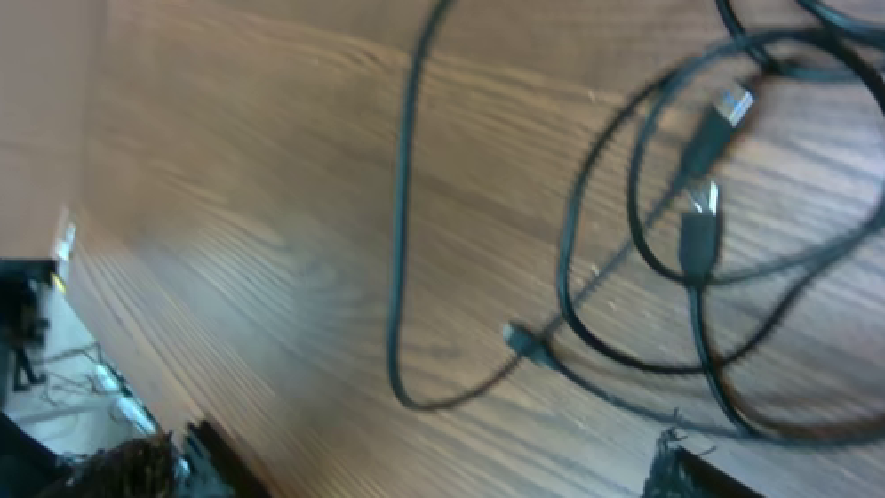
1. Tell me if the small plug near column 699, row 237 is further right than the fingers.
Yes.
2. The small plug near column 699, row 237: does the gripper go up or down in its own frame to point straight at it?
To aim directly at the small plug near column 699, row 237, the end effector must shift, in its own frame, down.
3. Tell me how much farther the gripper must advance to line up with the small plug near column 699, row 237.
Along the tool axis, the small plug near column 699, row 237 sits beyond the tool tip by 16.5 cm.
